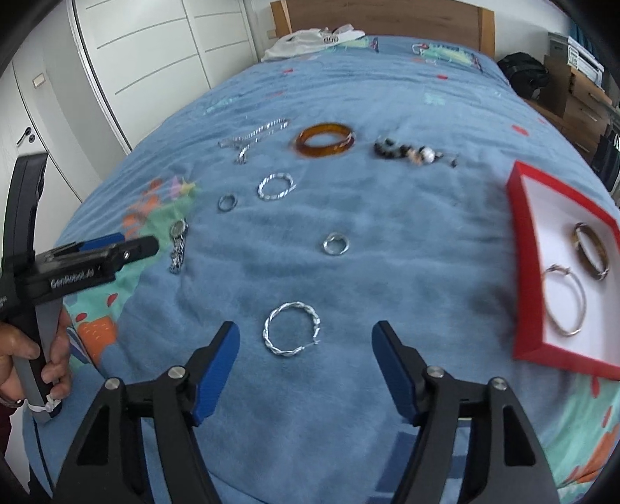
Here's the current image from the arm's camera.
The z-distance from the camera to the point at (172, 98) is 95.1 cm.
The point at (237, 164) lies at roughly 28.8 cm from the camera.
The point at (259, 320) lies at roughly 16.5 cm from the camera.
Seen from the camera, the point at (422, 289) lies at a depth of 15.1 cm.
